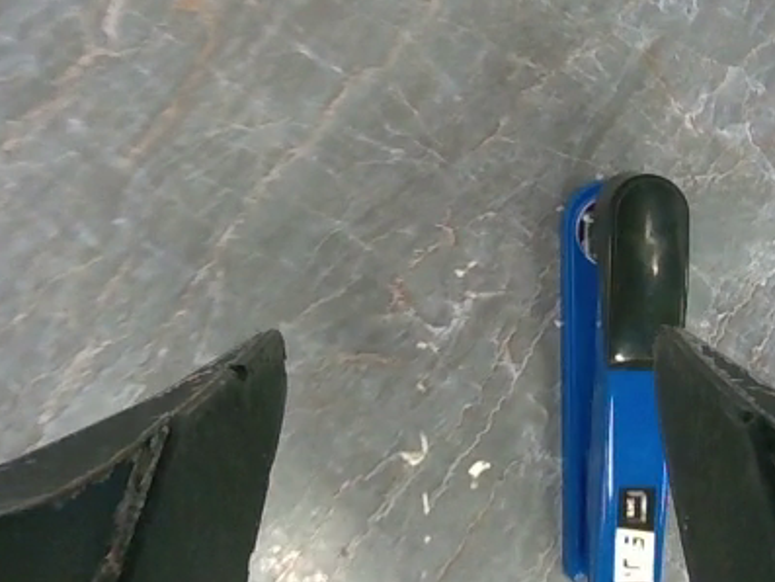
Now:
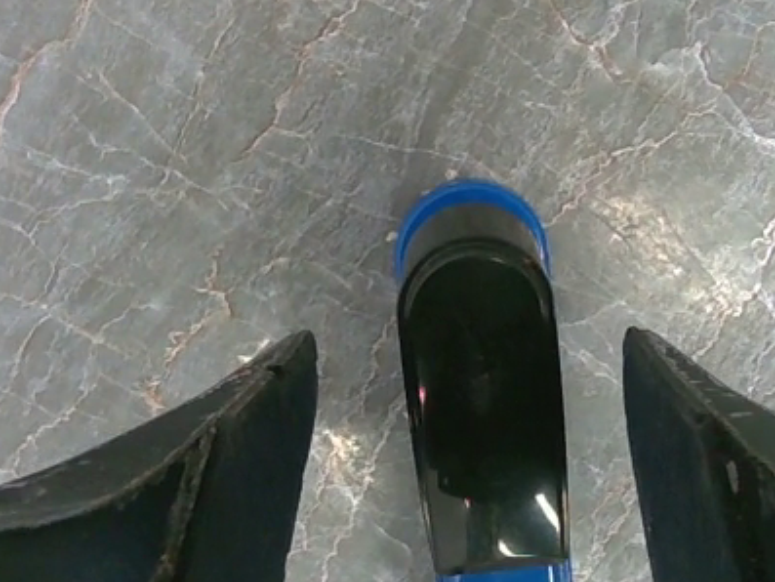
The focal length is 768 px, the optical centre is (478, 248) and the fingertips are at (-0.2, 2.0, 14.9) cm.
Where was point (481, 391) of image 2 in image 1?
[651, 265]
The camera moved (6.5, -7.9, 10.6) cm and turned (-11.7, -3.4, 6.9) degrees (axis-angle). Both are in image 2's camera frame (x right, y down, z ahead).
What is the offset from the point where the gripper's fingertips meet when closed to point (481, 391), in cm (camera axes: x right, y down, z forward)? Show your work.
Same point in image 1: (651, 265)
Lens distortion: small
With the camera's turn undone = (651, 265) rotated by (11.7, 3.4, -6.9) degrees = (695, 81)
Shift in y = 81 - 391 = -310 px
Pixels from centre = 81 - 248 = -167 px
Depth = (focal length · move down - pixels from centre · move ahead) / shift = (768 · (-7.9) - (-167) · 10.6) / (-310) = (-6067.2 - (-1770.2)) / (-310) = -4297 / (-310) = 13.9 cm
Right of the camera = (x - centre x) · depth / focal length = (481 - 478) · 13.9 / 768 = 0.1 cm
Down from the camera = (y - centre y) · depth / focal length = (391 - 248) · 13.9 / 768 = 2.6 cm
From the fingertips = (right, down, depth) - fingertips = (0.1, 2.6, 13.9) - (-0.2, 2.0, 14.9) = (0.3, 0.6, -1.0) cm
Would closing now pinch that exact spot? yes
